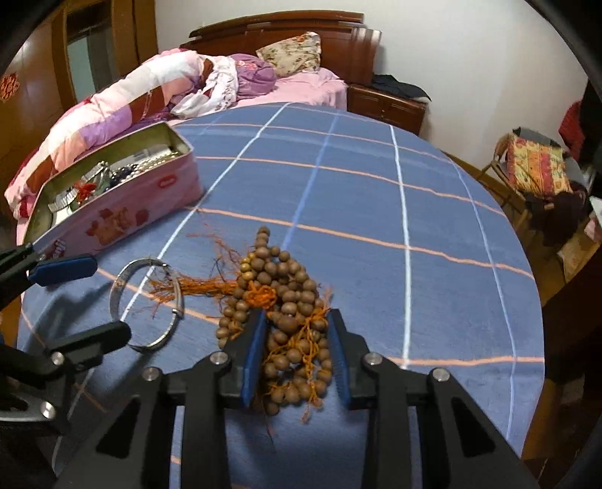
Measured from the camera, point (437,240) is 0.17 m away.
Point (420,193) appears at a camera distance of 0.21 m.
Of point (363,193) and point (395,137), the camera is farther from point (395,137).
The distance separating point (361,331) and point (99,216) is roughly 0.22 m.
